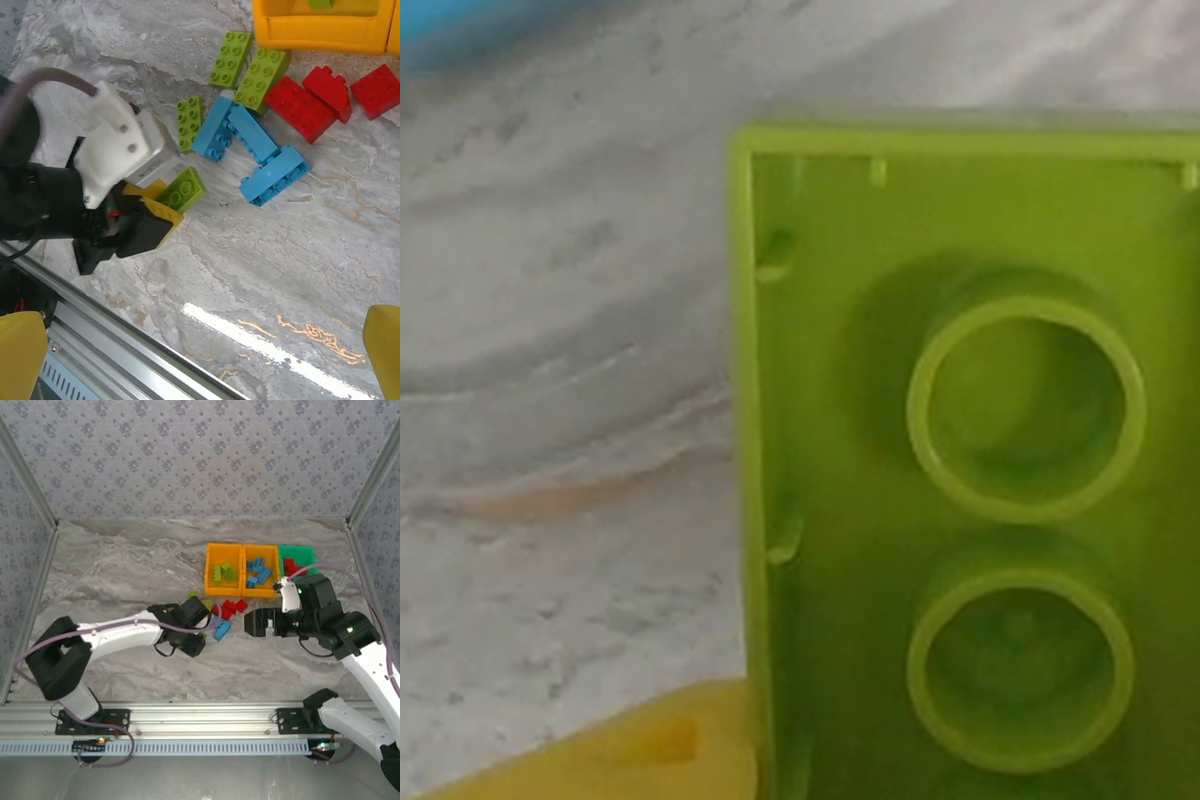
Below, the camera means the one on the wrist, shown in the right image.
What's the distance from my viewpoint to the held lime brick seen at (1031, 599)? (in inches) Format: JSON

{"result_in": 3.3}

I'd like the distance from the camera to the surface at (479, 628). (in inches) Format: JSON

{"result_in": 5.4}

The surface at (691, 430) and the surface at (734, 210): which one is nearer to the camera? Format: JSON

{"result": "surface at (734, 210)"}

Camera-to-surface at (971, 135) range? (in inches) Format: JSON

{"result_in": 2.7}

